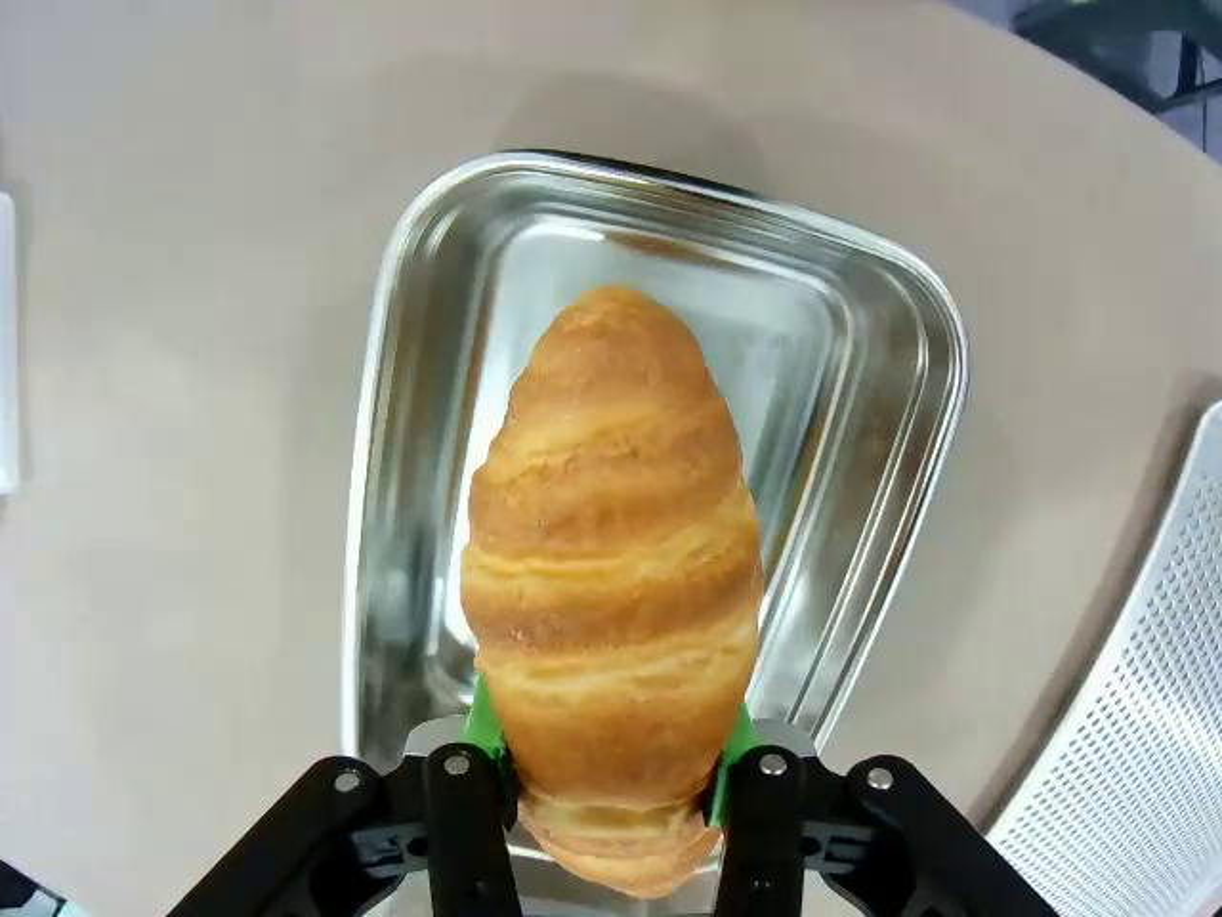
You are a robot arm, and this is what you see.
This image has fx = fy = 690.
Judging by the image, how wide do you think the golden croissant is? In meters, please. ~0.050 meters
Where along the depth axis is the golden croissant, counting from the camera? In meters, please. ~0.102 meters
